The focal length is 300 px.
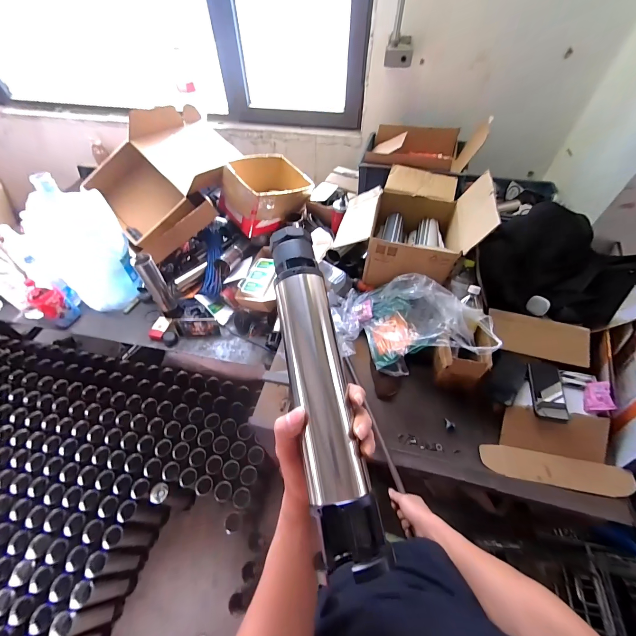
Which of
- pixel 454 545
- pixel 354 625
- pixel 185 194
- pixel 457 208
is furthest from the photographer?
pixel 185 194

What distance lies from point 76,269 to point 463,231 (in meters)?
1.432

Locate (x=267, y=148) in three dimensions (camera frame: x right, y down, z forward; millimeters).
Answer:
(-271, -908, 1613)

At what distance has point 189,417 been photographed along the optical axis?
4.432 feet

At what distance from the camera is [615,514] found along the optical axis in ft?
2.398

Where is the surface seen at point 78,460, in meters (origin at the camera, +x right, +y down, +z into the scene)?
(-0.992, 0.589, 1.248)

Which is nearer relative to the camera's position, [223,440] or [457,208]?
[457,208]

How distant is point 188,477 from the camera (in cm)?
120.8

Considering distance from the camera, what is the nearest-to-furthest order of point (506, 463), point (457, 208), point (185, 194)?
point (506, 463), point (457, 208), point (185, 194)

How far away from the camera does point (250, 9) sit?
1.298 meters

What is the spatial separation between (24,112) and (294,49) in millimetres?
1686

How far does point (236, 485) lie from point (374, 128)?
167.7cm

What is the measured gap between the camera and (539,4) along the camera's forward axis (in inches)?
42.24

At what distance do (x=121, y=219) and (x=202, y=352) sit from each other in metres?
0.735

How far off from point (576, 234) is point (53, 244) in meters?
1.767

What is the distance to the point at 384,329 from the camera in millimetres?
961

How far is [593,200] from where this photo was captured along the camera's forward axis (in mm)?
1152

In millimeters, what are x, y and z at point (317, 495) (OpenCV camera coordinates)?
(0, 166, 282)

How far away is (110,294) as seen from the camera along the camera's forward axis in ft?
4.238

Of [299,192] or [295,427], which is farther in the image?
[299,192]

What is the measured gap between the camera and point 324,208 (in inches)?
51.86

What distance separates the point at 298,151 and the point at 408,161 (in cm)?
70.3
